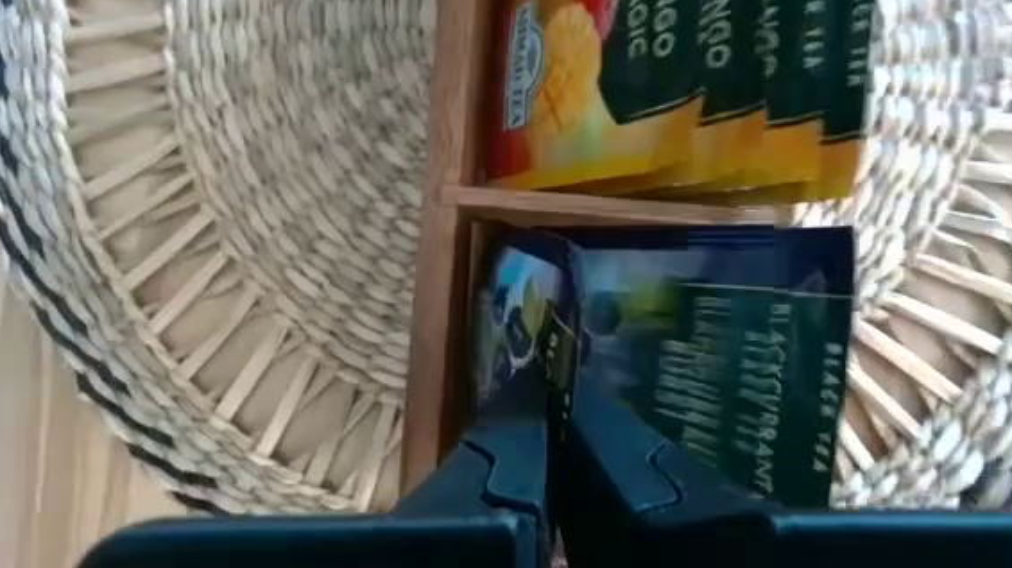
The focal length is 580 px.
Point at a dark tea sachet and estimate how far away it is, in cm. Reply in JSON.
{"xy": [699, 310], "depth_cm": 11.3}
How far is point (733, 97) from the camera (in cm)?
11.2
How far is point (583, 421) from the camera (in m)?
0.081
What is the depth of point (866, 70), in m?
0.106
